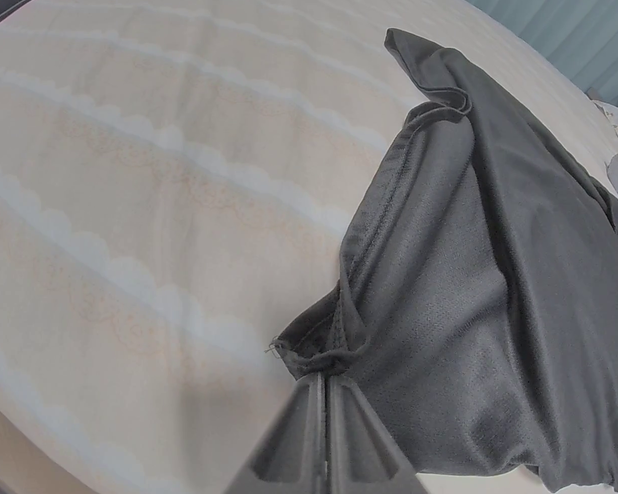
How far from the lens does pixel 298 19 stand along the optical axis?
22.7cm

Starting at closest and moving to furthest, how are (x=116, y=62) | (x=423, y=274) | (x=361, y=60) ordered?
(x=423, y=274), (x=116, y=62), (x=361, y=60)

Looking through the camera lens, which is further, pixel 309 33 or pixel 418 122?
pixel 309 33

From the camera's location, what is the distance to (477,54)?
32.8 cm

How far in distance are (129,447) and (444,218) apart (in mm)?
203

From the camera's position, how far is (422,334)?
0.120 m

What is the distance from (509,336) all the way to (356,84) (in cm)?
22.1

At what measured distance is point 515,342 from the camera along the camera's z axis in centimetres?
13.1

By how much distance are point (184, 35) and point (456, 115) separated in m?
0.245

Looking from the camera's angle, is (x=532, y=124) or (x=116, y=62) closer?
(x=116, y=62)

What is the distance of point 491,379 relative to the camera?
11.5cm

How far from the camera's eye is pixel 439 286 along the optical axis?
0.133m

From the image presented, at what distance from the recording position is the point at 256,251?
0.124m

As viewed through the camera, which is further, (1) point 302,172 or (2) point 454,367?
(1) point 302,172

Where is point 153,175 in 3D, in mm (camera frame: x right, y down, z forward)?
(-84, -38, 127)

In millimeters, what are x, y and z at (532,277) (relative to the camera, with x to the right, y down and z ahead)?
(152, 21, 142)

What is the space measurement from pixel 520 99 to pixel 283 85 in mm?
378

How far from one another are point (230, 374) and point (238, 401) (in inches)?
0.47

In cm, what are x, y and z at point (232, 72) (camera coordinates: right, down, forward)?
(-5.9, -13.1, 17.0)

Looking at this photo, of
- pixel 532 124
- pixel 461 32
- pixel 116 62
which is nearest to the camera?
pixel 116 62

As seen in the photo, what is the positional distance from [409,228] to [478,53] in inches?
17.78

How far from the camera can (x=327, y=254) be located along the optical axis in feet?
0.431

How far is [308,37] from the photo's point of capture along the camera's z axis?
21.2 centimetres
